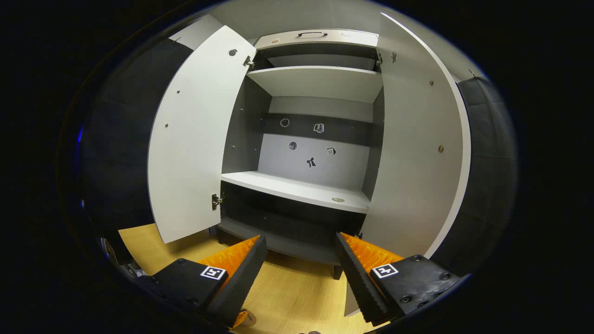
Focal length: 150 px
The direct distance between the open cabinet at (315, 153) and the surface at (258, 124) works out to 292 millimeters.
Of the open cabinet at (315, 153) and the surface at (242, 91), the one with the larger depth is the open cabinet at (315, 153).
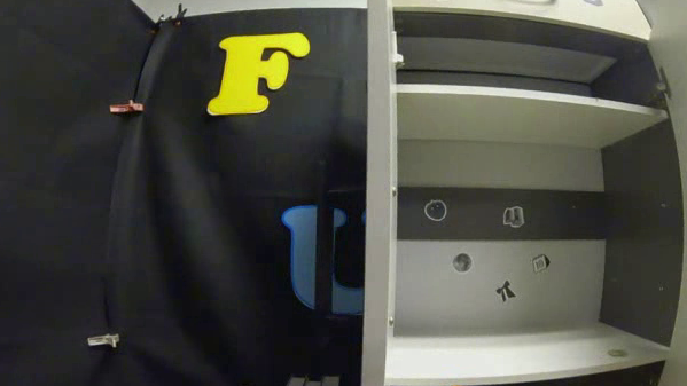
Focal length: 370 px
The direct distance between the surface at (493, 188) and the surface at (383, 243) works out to 602 millimeters.
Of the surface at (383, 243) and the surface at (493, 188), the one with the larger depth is the surface at (493, 188).
